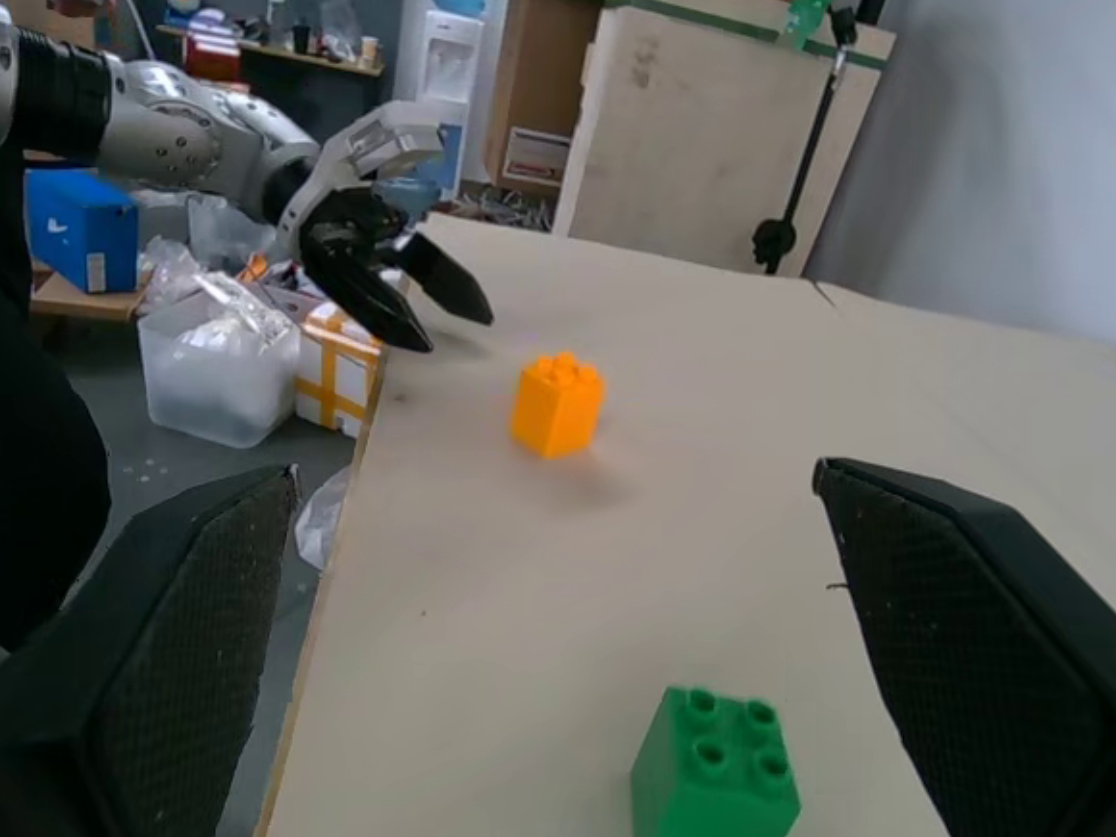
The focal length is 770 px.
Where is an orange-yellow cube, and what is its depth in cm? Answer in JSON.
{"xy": [557, 403], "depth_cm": 35.7}
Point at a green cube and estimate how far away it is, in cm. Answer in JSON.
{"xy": [712, 782], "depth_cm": 18.5}
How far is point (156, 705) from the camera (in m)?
0.062
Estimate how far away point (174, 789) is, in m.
0.065
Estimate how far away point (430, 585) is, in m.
0.277
